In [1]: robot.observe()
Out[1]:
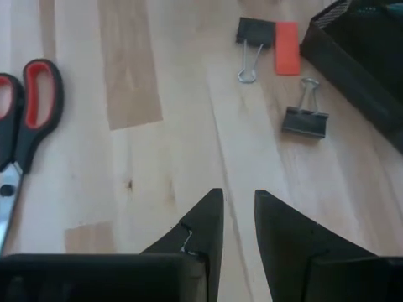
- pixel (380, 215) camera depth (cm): 20
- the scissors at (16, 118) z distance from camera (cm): 23
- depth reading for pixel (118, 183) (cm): 22
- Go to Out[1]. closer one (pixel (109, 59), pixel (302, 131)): pixel (302, 131)
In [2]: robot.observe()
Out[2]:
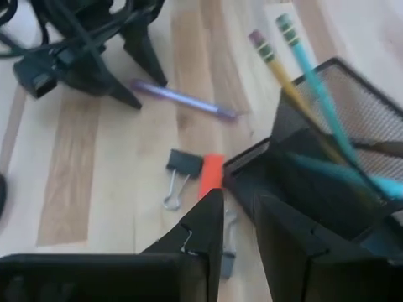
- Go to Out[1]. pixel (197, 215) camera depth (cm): 8
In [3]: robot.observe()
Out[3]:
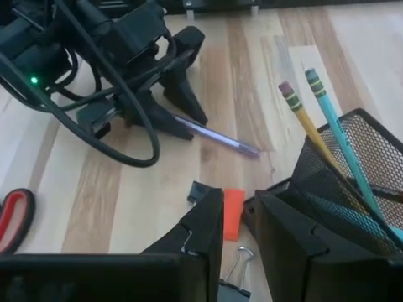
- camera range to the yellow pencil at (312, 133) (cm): 19
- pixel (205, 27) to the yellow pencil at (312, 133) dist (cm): 32
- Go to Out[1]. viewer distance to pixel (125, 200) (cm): 22
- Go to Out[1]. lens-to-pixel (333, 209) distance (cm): 20
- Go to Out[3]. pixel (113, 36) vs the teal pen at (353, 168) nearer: teal pen at (353, 168)
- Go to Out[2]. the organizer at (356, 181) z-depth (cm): 17
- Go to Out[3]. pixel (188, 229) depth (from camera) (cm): 7
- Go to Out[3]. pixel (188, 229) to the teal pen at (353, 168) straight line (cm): 16
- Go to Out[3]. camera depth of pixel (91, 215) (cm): 28
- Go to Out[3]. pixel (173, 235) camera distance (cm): 7
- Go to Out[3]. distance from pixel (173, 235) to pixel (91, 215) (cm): 24
